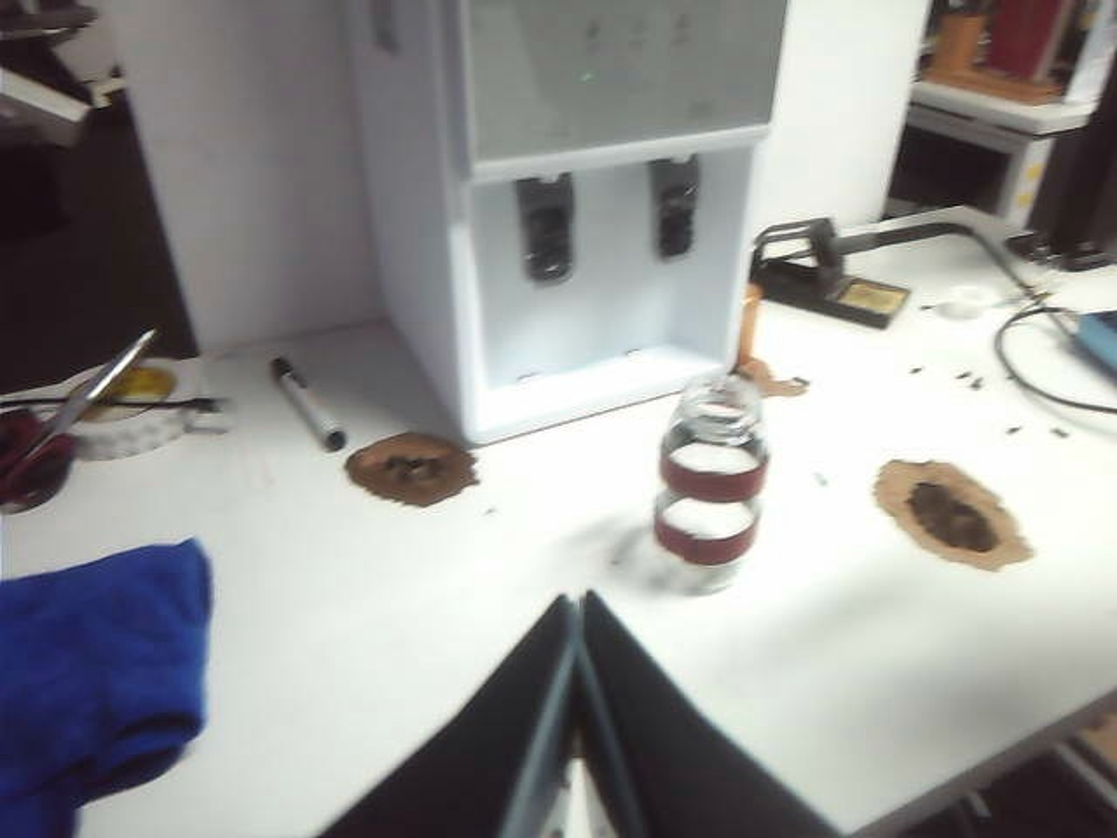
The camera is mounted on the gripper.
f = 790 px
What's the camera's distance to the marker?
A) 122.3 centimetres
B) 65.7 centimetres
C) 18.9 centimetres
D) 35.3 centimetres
B)
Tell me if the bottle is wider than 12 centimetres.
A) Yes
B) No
B)
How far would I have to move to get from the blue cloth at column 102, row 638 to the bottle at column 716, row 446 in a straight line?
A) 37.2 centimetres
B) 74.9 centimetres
A)
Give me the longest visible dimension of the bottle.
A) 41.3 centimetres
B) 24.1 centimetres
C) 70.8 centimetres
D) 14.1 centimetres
D)
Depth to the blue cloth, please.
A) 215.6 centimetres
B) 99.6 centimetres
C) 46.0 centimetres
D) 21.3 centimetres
C)
